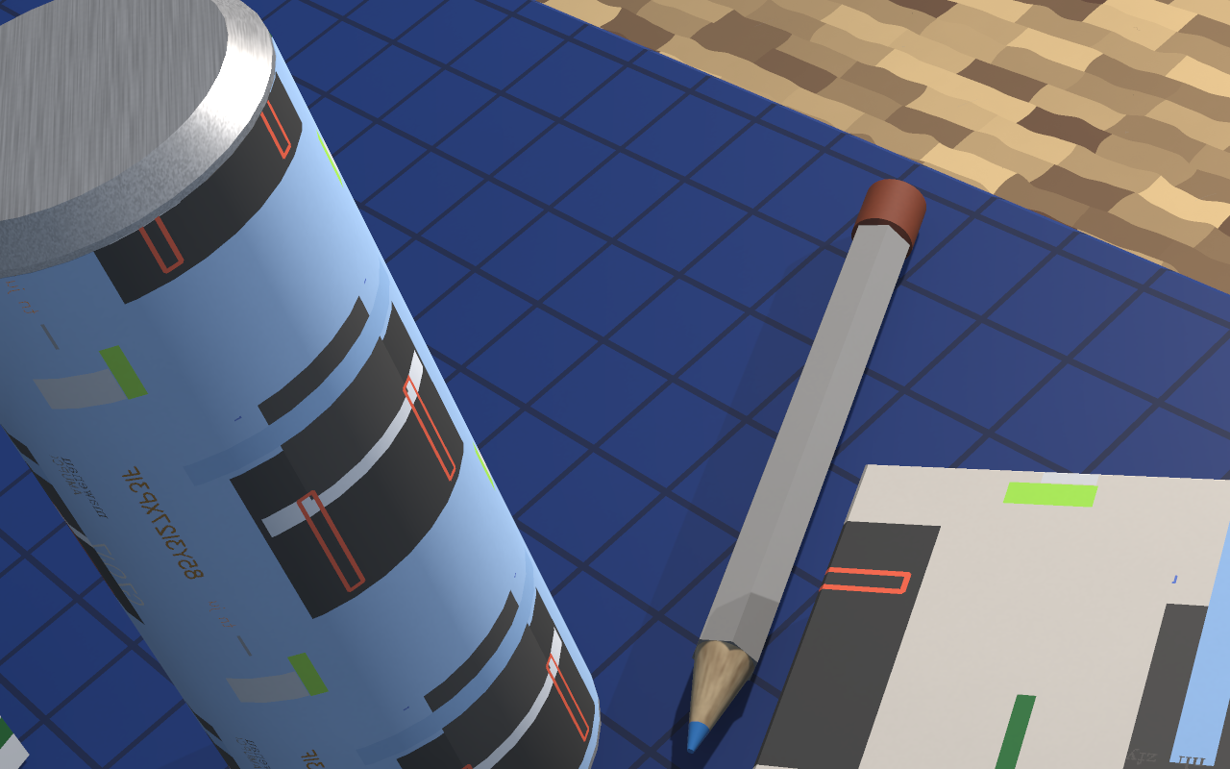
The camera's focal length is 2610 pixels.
Range to the pencil @ x=801, y=453 in inches? Round it. Answer: The pencil @ x=801, y=453 sits about 16 inches away.
In this picture, how far from the camera is pixel x=988, y=28 in inches? Round it. Answer: Approximately 63 inches.
How far away from the viewer does pixel x=222, y=279 sit in inches? Round it. Answer: Maybe 12 inches.
Find the difference in distance from the camera, pixel x=818, y=68 versus pixel x=843, y=647. Report lengths in inches. Round it. Answer: The gap is 50 inches.
Judging from the image, how far is pixel x=988, y=28 from the pencil @ x=801, y=453 in inches? Round it. Answer: 49 inches
What's the camera's distance to pixel x=1088, y=510 in inches? Round it. Answer: 14 inches, roughly.
Of pixel x=755, y=167 and pixel x=280, y=32, which is a longer way from the camera? Answer: Probably pixel x=280, y=32.
